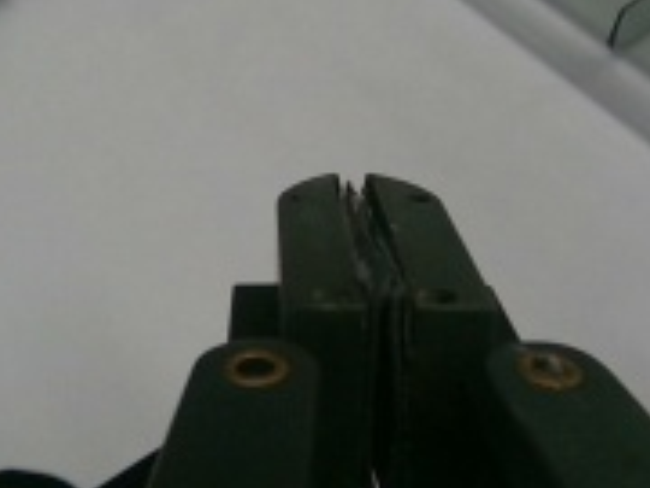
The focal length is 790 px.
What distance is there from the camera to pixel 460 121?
250 mm

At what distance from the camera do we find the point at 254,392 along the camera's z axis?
0.070m

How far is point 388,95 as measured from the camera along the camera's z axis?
257 mm

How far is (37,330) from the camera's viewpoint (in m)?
0.223

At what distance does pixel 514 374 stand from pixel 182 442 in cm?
3.1

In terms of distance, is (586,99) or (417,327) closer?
(417,327)

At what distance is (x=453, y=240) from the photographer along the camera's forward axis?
0.094 metres

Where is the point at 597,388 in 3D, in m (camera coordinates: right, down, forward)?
(0.024, 0.013, 0.072)

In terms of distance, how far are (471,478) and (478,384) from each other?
0.012 m

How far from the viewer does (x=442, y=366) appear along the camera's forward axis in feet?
0.265

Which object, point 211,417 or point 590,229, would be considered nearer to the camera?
point 211,417

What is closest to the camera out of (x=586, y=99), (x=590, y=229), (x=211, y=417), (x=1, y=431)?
(x=211, y=417)

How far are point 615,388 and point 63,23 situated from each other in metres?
0.257

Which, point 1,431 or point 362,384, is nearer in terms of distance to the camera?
point 362,384

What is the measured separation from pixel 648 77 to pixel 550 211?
6.1 cm

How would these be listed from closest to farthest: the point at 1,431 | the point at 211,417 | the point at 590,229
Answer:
the point at 211,417, the point at 1,431, the point at 590,229

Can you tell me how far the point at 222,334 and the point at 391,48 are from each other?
115 millimetres

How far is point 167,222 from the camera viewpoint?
9.38 inches

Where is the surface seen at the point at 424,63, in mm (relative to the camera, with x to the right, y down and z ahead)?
(33, -61, 262)

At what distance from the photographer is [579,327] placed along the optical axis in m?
0.217

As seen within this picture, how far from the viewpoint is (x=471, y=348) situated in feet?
0.265

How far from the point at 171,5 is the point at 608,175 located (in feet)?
0.529

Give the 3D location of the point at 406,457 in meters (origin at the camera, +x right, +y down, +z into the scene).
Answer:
(0.008, 0.022, 0.083)
